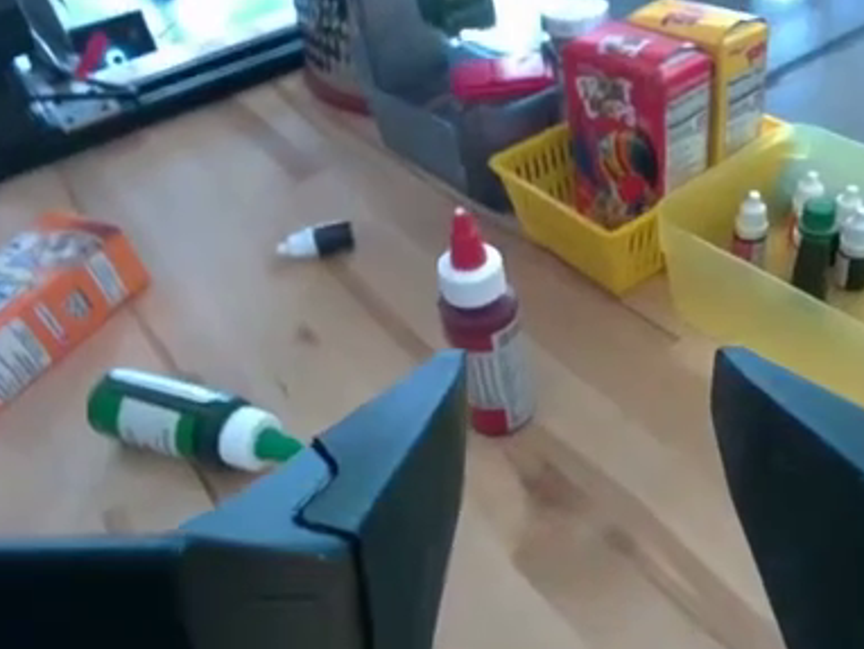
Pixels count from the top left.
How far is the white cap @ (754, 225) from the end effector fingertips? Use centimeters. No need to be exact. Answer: 32 centimetres
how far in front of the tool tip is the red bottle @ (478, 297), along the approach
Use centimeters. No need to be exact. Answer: 18 centimetres
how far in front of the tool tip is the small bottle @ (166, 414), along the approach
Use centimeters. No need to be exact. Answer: 20 centimetres
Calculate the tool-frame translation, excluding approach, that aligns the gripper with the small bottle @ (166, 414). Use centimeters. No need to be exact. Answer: 18 centimetres left and 13 centimetres down
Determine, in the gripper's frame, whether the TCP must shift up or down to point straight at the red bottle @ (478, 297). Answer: down
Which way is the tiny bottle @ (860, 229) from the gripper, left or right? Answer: right
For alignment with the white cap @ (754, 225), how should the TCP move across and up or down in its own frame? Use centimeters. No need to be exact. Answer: 11 centimetres right and 7 centimetres down
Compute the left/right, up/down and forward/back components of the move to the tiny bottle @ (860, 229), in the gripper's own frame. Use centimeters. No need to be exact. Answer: 16 centimetres right, 6 centimetres down and 27 centimetres forward
